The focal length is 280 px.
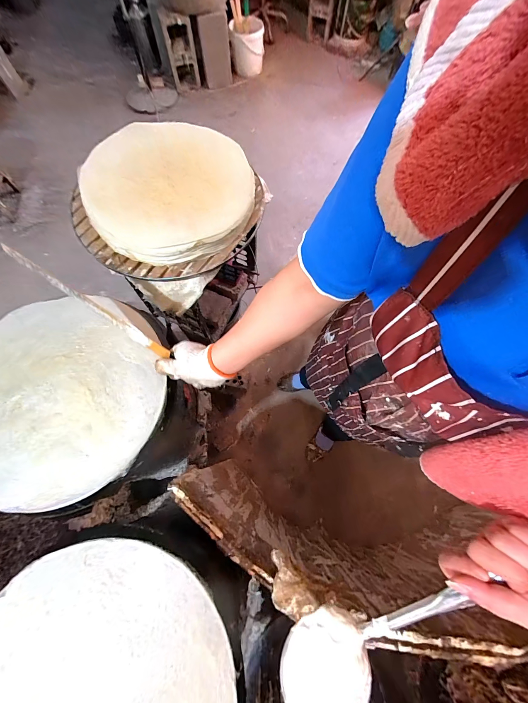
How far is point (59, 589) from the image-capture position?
395 millimetres

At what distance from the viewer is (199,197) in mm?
654

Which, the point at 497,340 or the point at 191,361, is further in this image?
the point at 191,361

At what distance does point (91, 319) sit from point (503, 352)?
2.006 feet

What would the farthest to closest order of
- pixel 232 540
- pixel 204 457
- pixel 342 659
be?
pixel 204 457 → pixel 232 540 → pixel 342 659

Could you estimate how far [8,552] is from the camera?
0.663 m

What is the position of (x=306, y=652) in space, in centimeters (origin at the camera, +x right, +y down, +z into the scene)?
(4.4, 31.3, 28.8)

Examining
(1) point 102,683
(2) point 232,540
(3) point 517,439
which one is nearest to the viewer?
(3) point 517,439

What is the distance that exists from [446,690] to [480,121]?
1082 millimetres

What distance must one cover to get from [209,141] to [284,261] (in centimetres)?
110.4

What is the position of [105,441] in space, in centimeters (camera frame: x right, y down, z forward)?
(-26.5, 15.0, 46.5)

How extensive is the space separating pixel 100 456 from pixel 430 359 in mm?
493

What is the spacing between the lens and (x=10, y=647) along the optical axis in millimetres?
372

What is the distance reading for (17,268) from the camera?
70.73 inches

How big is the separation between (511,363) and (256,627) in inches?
37.20

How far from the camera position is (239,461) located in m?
1.252

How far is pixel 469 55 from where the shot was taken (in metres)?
0.125

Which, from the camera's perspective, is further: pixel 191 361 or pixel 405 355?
pixel 191 361

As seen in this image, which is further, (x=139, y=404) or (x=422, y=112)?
(x=139, y=404)

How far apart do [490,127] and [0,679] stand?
716 millimetres

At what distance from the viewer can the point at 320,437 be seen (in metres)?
1.254

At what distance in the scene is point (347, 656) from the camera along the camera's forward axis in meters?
0.287

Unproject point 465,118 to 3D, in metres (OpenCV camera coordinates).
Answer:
(0.083, -0.096, 0.114)
